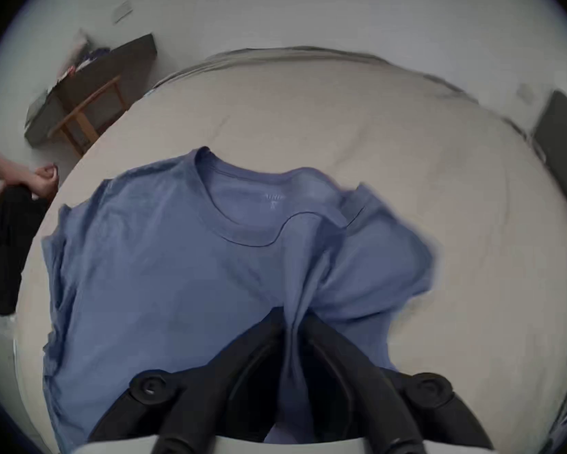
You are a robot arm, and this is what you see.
Give the 3D distance separating the spot at pixel column 386, row 234 and the spot at pixel column 242, row 143.
The distance is about 235 mm.
Is the spot at pixel column 242, row 143 or is the spot at pixel column 364, row 181 the farther one from the camera?
Probably the spot at pixel column 242, row 143.
Could you figure out which of the spot at pixel column 420, row 163 and the spot at pixel column 406, row 276 is farther away?
The spot at pixel column 420, row 163 is farther.
Estimate depth: the spot at pixel column 386, row 234.
Close to 166 mm.
farther from camera: the spot at pixel column 364, row 237 or the spot at pixel column 343, row 156?
The farther one is the spot at pixel column 343, row 156.
how far is it the spot at pixel column 406, row 276 to the spot at pixel column 364, row 237
Just about 53 mm.
